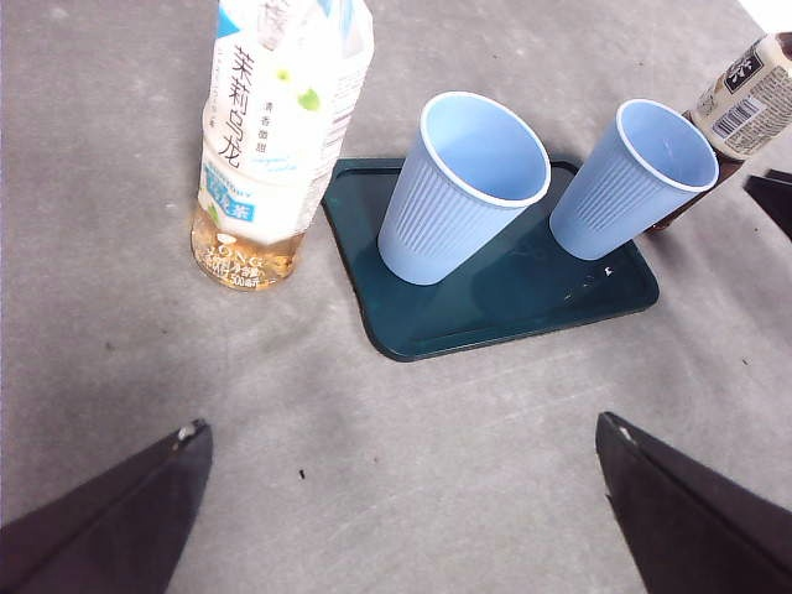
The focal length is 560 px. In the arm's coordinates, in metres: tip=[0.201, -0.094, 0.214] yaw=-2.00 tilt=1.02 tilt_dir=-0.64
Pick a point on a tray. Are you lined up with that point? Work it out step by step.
Tray: at (521, 287)
Going straight down, the gripper lands at: (279, 584)
Error right in the picture ~ 0.153 m
Error up in the picture ~ 0.206 m
Picture right, in the arm's axes = (cos(yaw), sin(yaw)) = (cos(-2.00), sin(-2.00)) = (-0.416, -0.909)
Picture up, in the arm's axes = (-sin(yaw), cos(yaw)) = (0.909, -0.416)
Move = error right * picture right + error up * picture up = 0.153 * (-0.416, -0.909) + 0.206 * (0.909, -0.416) = (0.124, -0.225) m
Goal = tip + move = (0.201, -0.094) + (0.124, -0.225) = (0.325, -0.319) m
Length of the move = sqrt(0.124**2 + (-0.225)**2) = 0.257 m
Lined up (within 0.02 m)? 0.257 >= 0.02, so no
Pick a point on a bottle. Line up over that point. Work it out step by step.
Bottle: at (290, 62)
Going straight down, the gripper lands at: (279, 584)
Error right in the picture ~ -0.041 m
Error up in the picture ~ 0.146 m
Picture right, in the arm's axes = (cos(yaw), sin(yaw)) = (cos(-2.00), sin(-2.00)) = (-0.416, -0.909)
Picture up, in the arm's axes = (-sin(yaw), cos(yaw)) = (0.909, -0.416)
Move = error right * picture right + error up * picture up = -0.041 * (-0.416, -0.909) + 0.146 * (0.909, -0.416) = (0.150, -0.023) m
Goal = tip + move = (0.201, -0.094) + (0.150, -0.023) = (0.351, -0.117) m
Length of the move = sqrt(0.150**2 + (-0.023)**2) = 0.152 m
Already lined up (within 0.02 m)? 0.152 >= 0.02, so no
